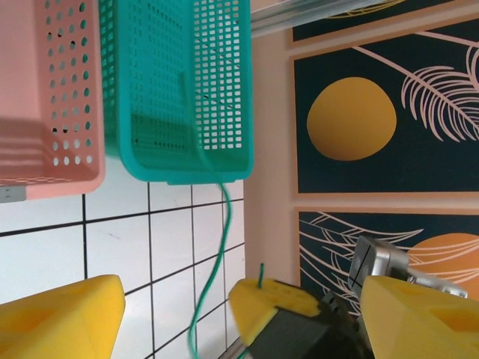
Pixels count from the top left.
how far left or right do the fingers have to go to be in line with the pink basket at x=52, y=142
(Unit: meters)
0.181 meters to the left
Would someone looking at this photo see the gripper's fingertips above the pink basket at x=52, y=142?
no
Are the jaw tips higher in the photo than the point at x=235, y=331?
yes
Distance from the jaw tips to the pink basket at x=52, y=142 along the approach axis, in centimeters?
~20.0 centimeters
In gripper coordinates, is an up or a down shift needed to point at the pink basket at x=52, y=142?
down
